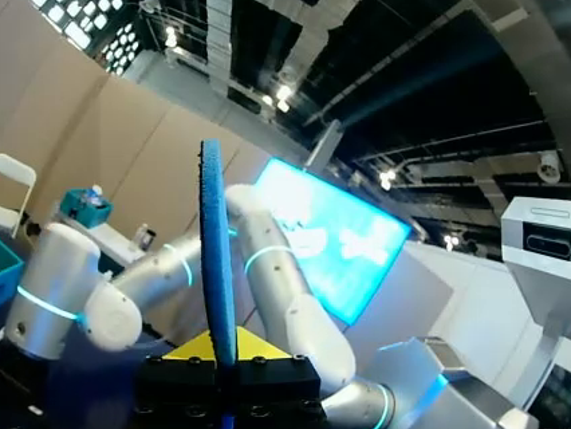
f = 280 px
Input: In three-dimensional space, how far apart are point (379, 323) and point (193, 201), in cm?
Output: 194.7 centimeters
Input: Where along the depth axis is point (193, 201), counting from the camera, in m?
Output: 2.226 meters
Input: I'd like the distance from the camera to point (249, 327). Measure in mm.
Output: 2185 millimeters
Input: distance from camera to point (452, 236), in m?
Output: 7.394 meters
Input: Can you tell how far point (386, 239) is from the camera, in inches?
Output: 60.1 inches
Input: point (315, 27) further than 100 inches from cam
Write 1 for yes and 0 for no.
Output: 1
